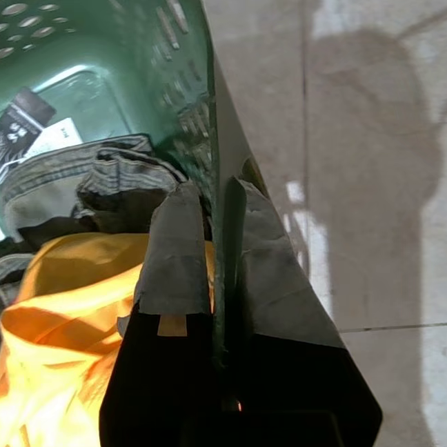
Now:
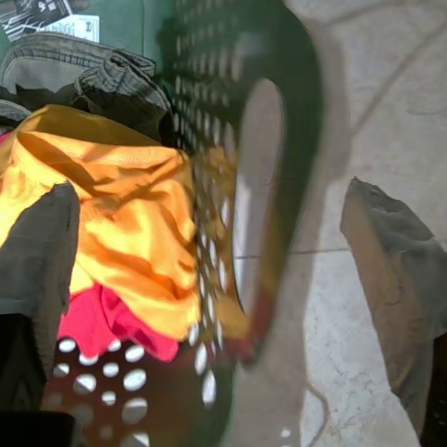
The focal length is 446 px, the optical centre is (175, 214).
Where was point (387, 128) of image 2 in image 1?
out of view
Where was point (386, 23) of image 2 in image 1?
out of view
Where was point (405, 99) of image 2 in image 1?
out of view
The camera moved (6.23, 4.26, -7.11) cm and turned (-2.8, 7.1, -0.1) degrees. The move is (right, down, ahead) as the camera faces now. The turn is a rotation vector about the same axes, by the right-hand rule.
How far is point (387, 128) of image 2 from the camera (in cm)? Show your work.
In image 1: out of view, so can't triangulate
Depth ≈ 54.2 cm
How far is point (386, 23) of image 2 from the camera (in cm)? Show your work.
In image 1: out of view, so can't triangulate
Depth ≈ 50.5 cm
